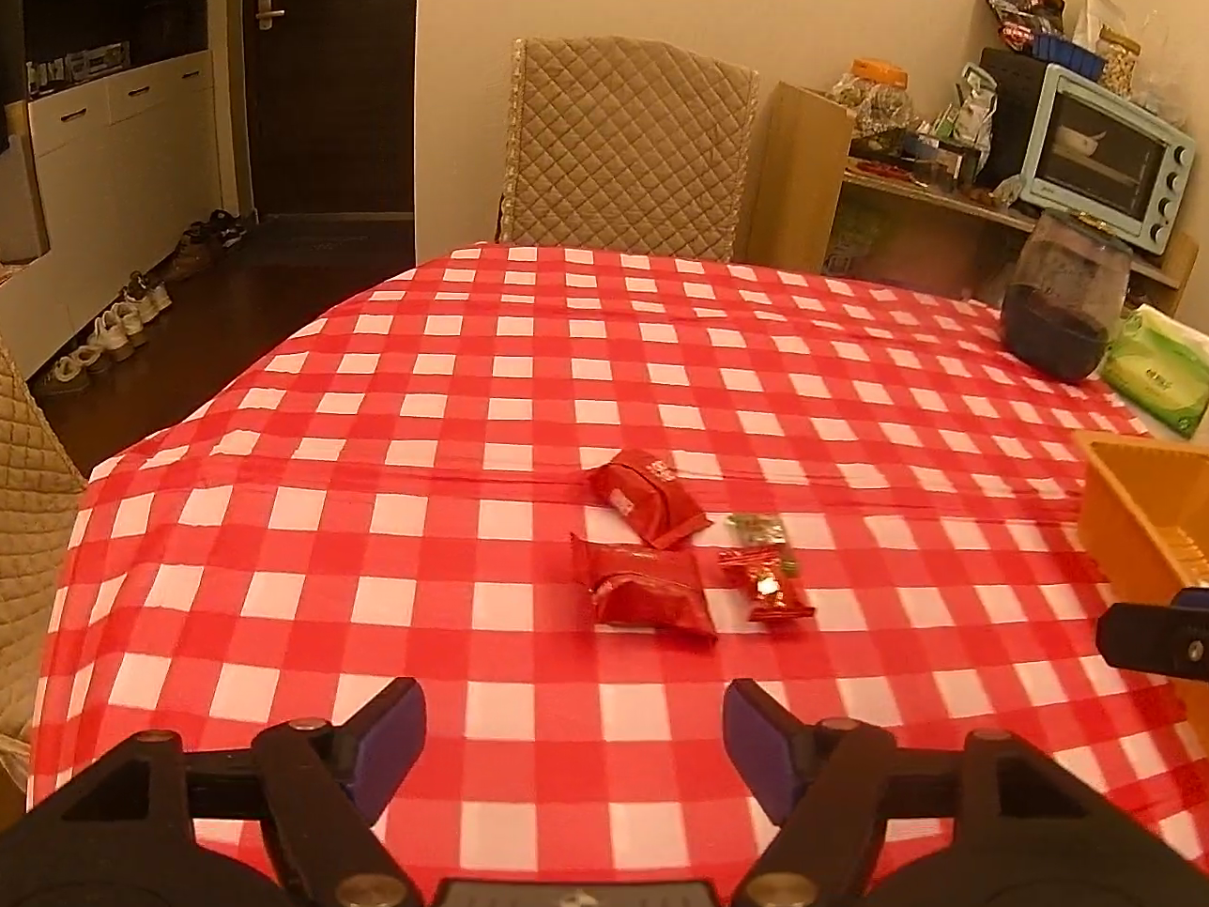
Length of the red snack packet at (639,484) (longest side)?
2.1 in
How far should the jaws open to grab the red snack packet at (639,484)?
1.4 in
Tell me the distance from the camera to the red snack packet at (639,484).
14.0 in
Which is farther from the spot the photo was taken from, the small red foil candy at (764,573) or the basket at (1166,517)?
the basket
